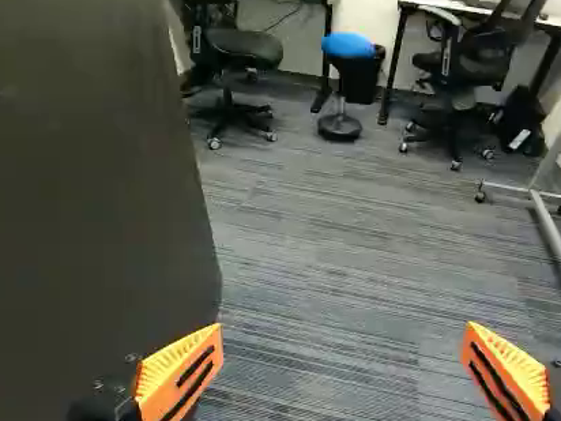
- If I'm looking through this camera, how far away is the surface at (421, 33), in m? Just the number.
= 2.66
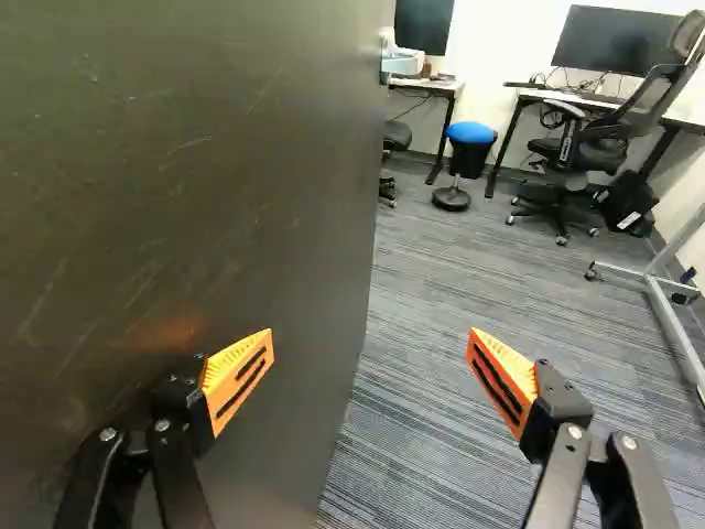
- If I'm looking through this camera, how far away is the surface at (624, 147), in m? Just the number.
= 1.57
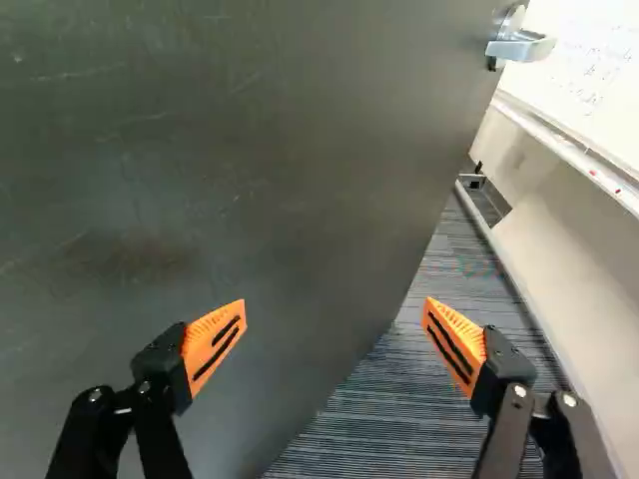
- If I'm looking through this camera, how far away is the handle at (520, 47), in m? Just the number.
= 0.29
